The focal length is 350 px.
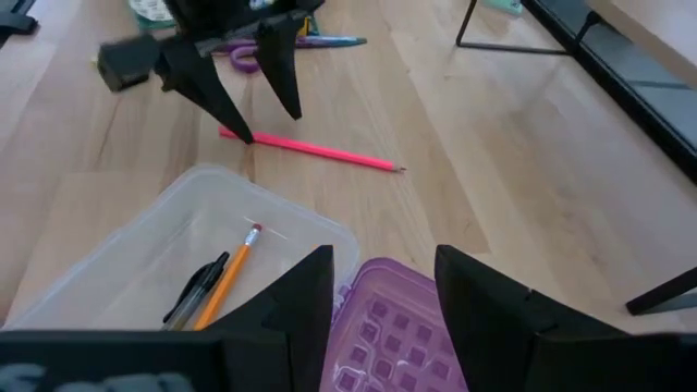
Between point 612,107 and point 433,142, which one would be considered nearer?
point 433,142

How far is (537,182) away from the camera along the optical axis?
1.152 feet

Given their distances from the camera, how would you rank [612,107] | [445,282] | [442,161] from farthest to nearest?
1. [612,107]
2. [442,161]
3. [445,282]

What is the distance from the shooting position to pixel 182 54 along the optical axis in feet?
0.782

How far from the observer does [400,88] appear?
0.407 metres

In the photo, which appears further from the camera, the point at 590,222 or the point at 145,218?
the point at 590,222

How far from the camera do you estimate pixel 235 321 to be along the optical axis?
0.061 meters

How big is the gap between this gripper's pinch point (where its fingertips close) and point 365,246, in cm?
16.2

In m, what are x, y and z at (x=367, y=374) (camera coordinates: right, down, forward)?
(0.010, 0.106, 0.210)

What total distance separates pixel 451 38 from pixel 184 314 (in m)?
0.490

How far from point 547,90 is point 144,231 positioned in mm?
491

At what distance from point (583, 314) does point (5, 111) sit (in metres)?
0.406

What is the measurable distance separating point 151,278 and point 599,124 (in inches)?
20.12

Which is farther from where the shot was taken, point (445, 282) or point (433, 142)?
point (433, 142)

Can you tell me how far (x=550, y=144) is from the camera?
39.4cm

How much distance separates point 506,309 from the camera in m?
0.066

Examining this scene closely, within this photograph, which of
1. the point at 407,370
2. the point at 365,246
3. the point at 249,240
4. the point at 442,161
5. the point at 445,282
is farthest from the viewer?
the point at 442,161

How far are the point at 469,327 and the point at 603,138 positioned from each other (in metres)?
0.451

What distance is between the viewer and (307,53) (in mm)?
417

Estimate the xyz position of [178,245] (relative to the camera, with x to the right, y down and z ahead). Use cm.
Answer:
(-11.9, 3.3, 24.1)

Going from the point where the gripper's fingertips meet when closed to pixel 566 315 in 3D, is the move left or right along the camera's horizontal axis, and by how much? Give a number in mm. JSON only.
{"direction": "right", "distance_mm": 29}

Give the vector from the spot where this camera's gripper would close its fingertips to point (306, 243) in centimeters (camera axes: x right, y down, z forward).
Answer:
(-4.1, 1.3, 13.4)

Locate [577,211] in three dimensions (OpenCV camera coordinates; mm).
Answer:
(219, 14, 336)

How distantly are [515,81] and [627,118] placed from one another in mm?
157

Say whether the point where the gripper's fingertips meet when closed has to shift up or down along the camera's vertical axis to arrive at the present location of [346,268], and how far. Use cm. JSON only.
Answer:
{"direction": "down", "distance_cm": 2.4}

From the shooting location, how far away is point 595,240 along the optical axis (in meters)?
0.317

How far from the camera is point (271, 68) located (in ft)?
0.997
